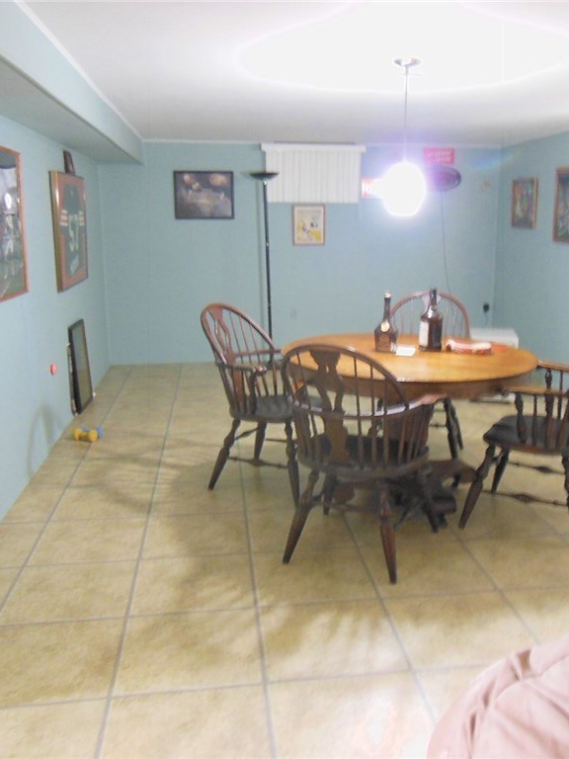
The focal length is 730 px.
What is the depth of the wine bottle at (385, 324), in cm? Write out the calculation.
Endpoints: (386, 292), (386, 352)
True size ≈ 30.3 cm
Size in the image = 352 - 292 = 60 px
Depth = focal length * true size / size in the image = 730 * 30.3 / 60 = 368.6 cm
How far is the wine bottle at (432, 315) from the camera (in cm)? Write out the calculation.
Endpoints: (430, 288), (430, 351)
True size ≈ 31.7 cm
Size in the image = 351 - 288 = 63 px
Depth = focal length * true size / size in the image = 730 * 31.7 / 63 = 367.3 cm
